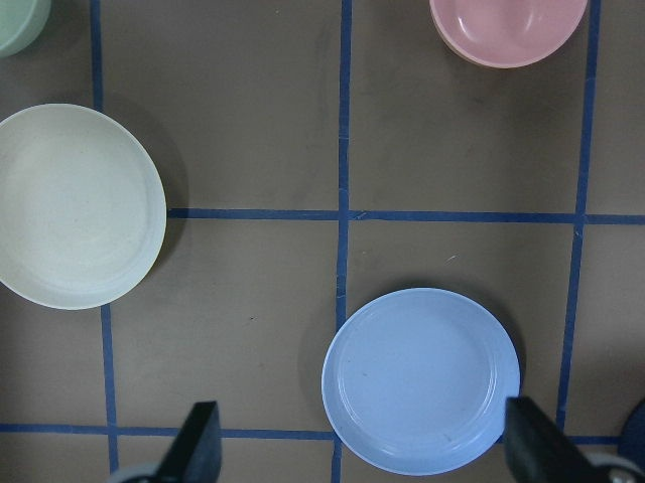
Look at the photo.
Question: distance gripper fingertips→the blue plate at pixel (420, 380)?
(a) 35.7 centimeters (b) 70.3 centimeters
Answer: a

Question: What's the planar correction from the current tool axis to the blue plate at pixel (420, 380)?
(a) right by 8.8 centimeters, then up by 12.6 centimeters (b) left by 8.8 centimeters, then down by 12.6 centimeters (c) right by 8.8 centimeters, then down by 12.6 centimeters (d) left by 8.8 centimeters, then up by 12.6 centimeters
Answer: c

